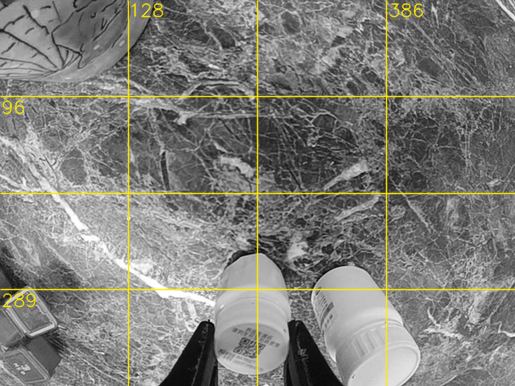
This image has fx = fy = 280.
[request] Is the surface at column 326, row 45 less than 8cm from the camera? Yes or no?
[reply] no
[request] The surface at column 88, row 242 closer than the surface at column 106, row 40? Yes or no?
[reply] no
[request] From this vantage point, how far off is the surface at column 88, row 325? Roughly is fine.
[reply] The surface at column 88, row 325 has a depth from the camera of 14cm.
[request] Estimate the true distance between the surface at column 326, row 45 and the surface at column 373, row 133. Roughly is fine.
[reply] Taking depth into account, the surface at column 326, row 45 and the surface at column 373, row 133 are 4cm apart.
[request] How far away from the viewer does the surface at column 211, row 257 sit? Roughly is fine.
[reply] The surface at column 211, row 257 is at a depth of 13cm.
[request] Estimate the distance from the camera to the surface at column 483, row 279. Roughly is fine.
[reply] The estimated depth of the surface at column 483, row 279 from the camera is 13cm.
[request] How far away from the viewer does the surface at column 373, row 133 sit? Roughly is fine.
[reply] In camera coordinates, the surface at column 373, row 133 has a depth of 11cm.
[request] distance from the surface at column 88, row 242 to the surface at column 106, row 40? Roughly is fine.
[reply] The distance from the surface at column 88, row 242 to the surface at column 106, row 40 is 10cm.
